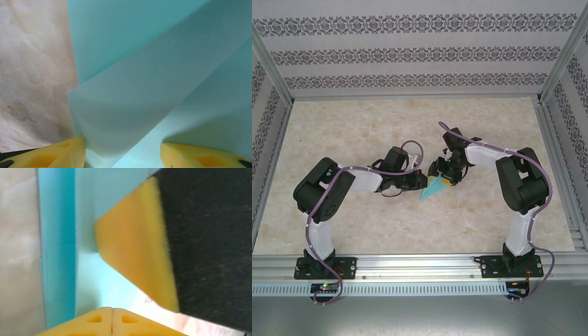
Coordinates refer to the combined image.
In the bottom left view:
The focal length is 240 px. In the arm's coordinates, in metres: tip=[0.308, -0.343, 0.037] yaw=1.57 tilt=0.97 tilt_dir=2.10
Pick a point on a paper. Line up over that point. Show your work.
Paper: at (59, 178)
Going straight down, the gripper lands at: (76, 308)
Error right in the picture ≈ -0.011 m
Error up in the picture ≈ 0.057 m
Picture right, in the arm's axes = (cos(yaw), sin(yaw)) = (cos(1.57), sin(1.57)) = (0.001, 1.000)
Picture up, in the arm's axes = (-sin(yaw), cos(yaw)) = (-1.000, 0.001)
Move = error right * picture right + error up * picture up = -0.011 * (0.001, 1.000) + 0.057 * (-1.000, 0.001) = (-0.057, -0.011) m
Target = tip + move = (0.308, -0.343) + (-0.057, -0.011) = (0.251, -0.354) m
Distance to move = sqrt((-0.057)^2 + (-0.011)^2) = 0.058 m
Lined up already (within 0.02 m)? 0.058 >= 0.02, so no
